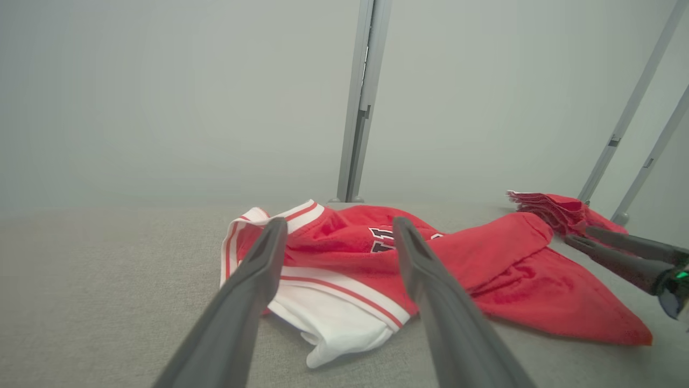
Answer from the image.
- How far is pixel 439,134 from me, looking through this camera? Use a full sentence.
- Pixel 439,134 sits 77.1 cm from the camera.
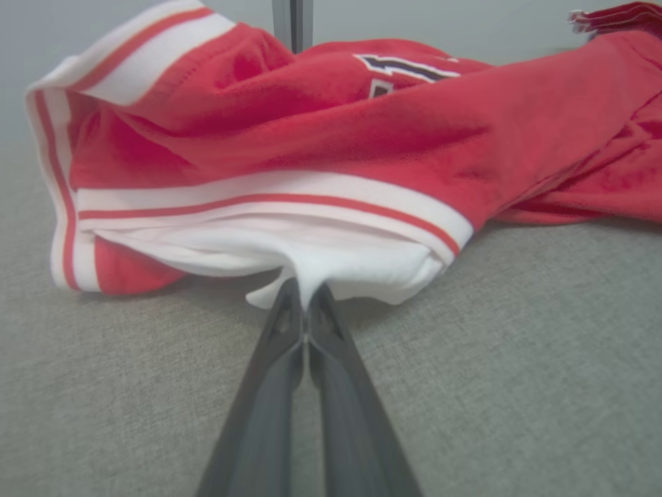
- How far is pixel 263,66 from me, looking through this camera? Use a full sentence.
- Pixel 263,66 sits 11.3 cm from the camera.
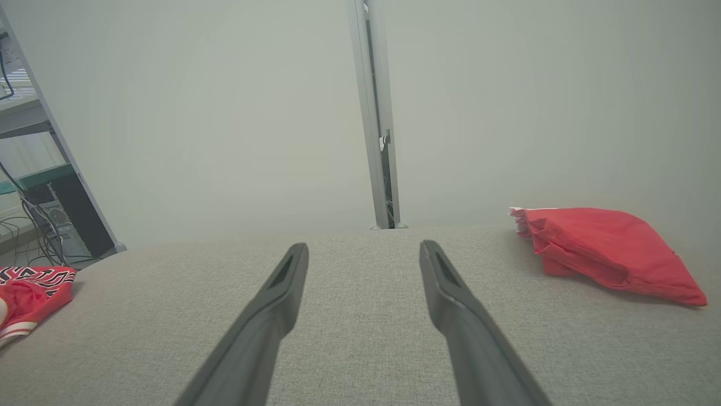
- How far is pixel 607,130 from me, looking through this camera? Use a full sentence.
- Pixel 607,130 sits 60.9 cm from the camera.
